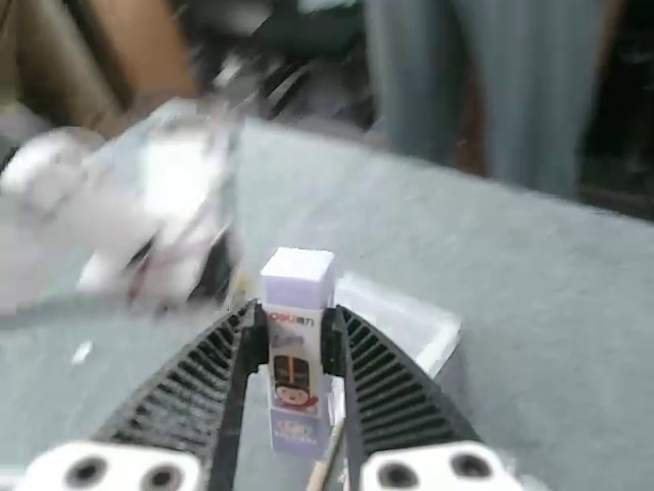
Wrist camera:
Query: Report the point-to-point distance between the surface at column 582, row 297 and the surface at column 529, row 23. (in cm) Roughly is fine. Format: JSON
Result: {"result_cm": 41}
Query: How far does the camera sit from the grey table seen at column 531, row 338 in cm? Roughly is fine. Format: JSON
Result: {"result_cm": 42}
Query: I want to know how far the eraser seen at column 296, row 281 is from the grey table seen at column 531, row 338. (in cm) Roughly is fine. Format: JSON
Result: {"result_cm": 36}
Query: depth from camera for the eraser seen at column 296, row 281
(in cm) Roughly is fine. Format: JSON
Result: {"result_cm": 12}
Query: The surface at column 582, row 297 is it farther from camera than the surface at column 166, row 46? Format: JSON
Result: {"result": false}
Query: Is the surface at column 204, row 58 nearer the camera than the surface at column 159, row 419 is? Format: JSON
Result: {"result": false}
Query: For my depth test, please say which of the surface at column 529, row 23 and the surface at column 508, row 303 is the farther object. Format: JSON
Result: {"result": "surface at column 529, row 23"}
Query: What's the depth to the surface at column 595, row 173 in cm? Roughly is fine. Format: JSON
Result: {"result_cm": 147}
